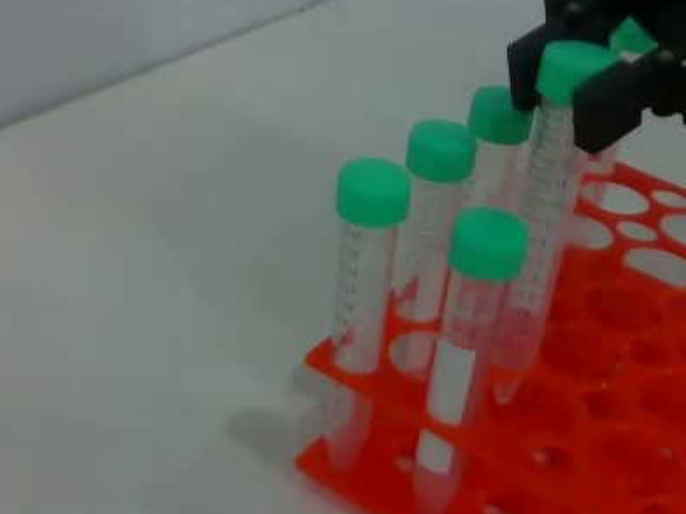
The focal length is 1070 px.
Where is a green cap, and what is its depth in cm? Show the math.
Position in the image: (372, 197)
Endpoints: (337, 192), (409, 192)
Size in the image = 409 − 337 = 72 px
Physical size ≈ 2.0 cm
Depth = focal length × physical size / size in the image = 1070 × 2.0 / 72 = 29.7 cm
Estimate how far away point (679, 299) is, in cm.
39.0
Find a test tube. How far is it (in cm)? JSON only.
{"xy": [488, 237], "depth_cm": 27.8}
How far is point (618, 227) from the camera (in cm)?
42.8
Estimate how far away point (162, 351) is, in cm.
40.7
